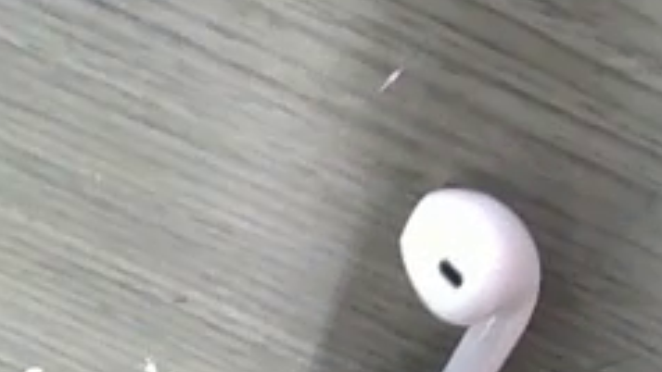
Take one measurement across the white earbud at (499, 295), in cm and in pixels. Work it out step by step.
Actual size: about 1.4 cm
Edge pixels: (430, 310), (539, 287)
Apparent size = sqrt((539 - 430)^2 + (310 - 287)^2) = 111 px
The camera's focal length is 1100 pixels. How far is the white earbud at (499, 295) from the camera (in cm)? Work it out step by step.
Distance from the camera = focal length * actual size / apparent size = 1100 * 1.4 / 111 = 13.9 cm
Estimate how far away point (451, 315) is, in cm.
13.5
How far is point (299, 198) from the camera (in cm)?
13.8
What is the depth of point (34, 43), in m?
0.133
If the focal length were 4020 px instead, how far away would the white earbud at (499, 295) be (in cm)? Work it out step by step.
Distance from the camera = focal length * actual size / apparent size = 4020 * 1.4 / 111 = 50.7 cm
